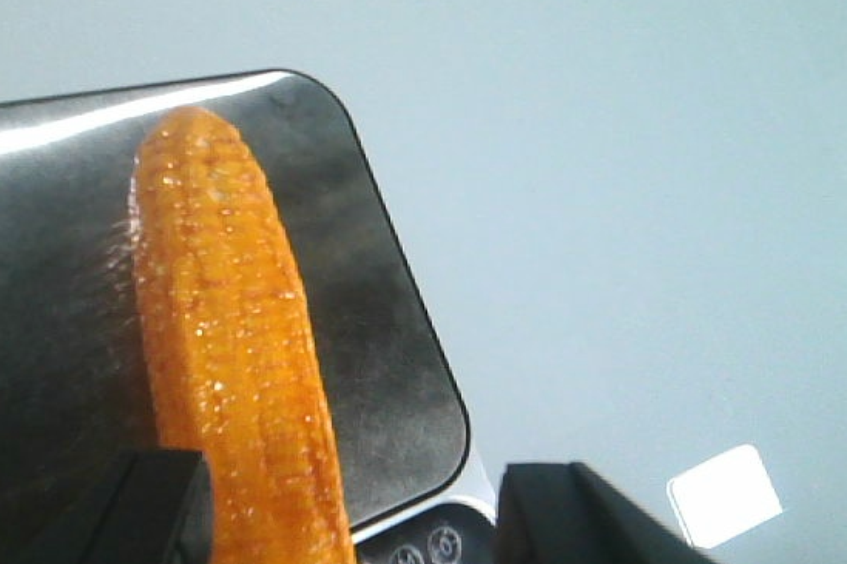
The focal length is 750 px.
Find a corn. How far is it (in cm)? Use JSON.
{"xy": [236, 389], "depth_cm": 16.8}
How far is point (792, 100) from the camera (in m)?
0.410
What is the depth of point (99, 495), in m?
0.099
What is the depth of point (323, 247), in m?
0.229
